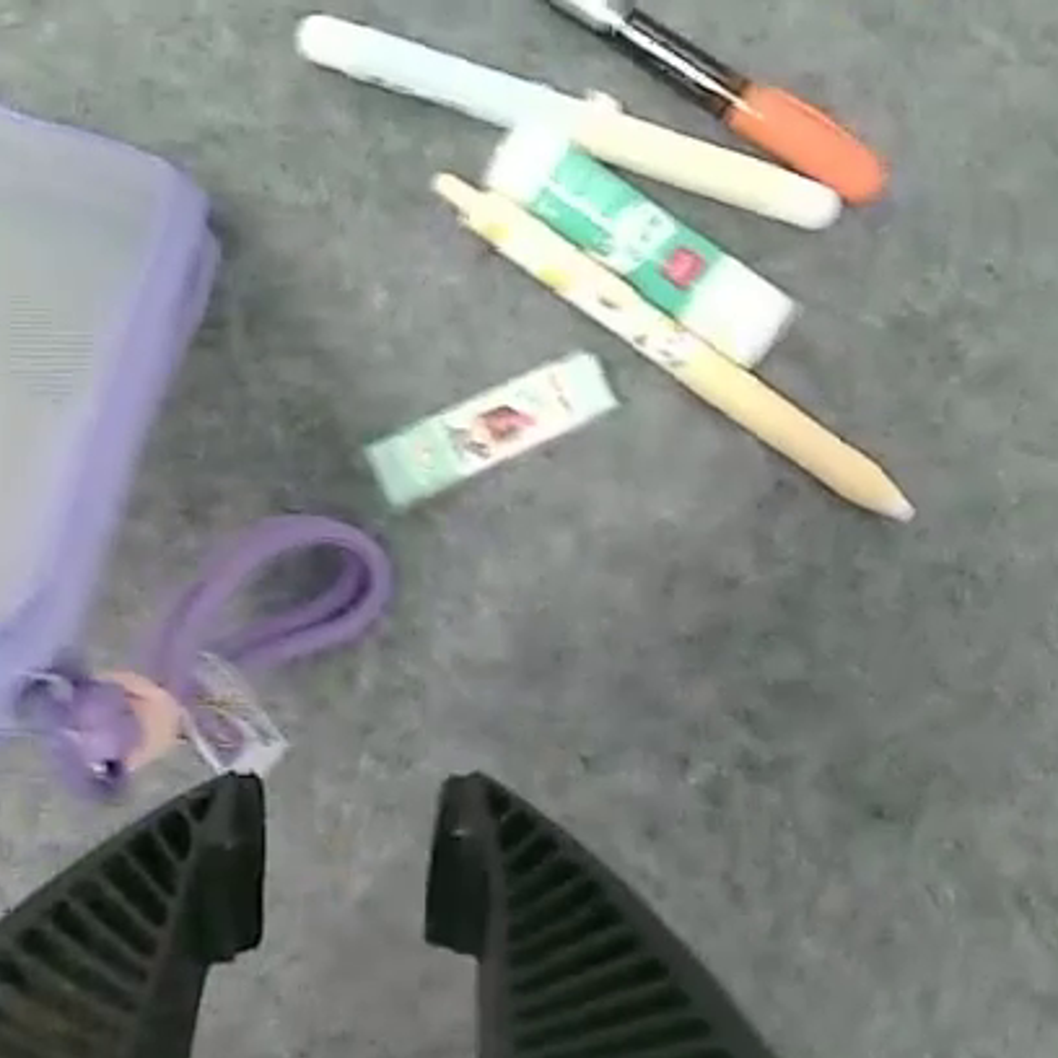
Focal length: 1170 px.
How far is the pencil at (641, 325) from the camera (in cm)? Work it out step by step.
Physical size ≈ 14.2 cm
Opposite edges: (437, 177), (908, 518)
Size in pixels = √((908 − 437)² + (518 − 177)²) = 581 px
Distance from the camera = focal length × physical size / size in pixels = 1170 × 14.2 / 581 = 28.6 cm
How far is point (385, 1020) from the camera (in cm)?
27.4
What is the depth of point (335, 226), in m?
0.29
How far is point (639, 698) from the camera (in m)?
0.28
